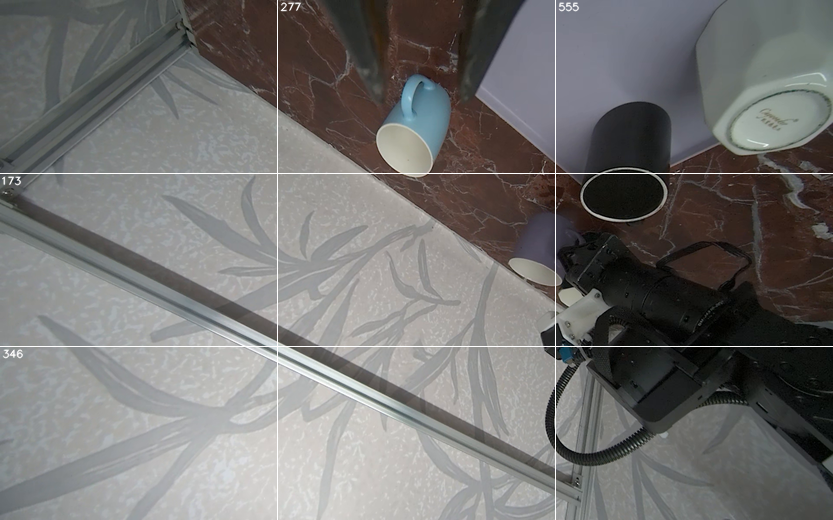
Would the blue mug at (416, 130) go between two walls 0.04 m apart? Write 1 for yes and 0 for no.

0

